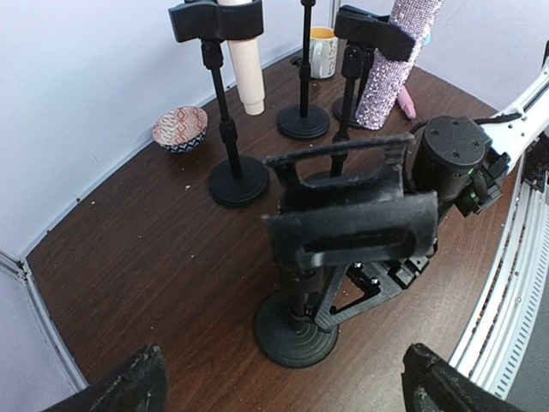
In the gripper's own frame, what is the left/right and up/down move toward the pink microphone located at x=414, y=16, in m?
right by 0.112 metres, up by 0.164 metres
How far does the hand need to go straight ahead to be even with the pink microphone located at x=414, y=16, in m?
0.184 metres
